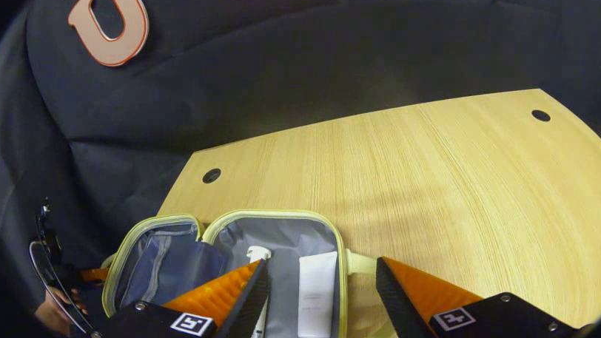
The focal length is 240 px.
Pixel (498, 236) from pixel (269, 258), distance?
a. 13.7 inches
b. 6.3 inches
a
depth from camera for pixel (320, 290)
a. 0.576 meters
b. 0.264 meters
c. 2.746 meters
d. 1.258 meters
b
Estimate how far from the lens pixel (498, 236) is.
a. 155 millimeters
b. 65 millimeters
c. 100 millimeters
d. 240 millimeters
d
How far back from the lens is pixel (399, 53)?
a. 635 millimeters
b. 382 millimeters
b
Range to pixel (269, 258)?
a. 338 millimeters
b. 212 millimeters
a
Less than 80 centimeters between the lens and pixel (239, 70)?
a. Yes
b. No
a
